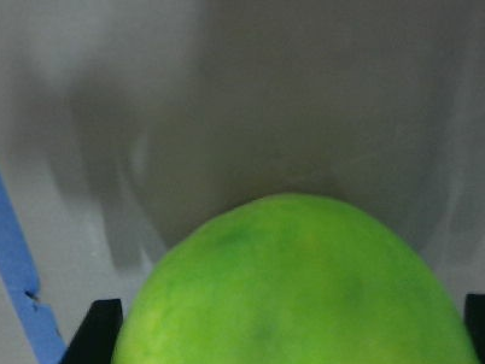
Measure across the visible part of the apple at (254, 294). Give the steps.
Actual size: about 7.8 cm
Edges: (138, 294), (446, 294)
Size in pixels = 446 - 138 = 308 px
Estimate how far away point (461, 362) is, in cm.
11.7
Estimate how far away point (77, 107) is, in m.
0.128
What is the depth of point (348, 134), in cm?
13.8
